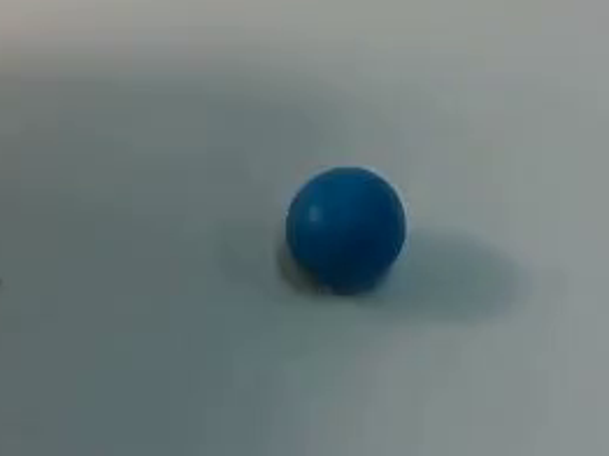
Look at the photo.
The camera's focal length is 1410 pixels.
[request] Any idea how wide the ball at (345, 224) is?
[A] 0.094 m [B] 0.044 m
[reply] B
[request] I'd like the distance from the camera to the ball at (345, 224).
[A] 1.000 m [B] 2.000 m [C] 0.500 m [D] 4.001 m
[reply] C
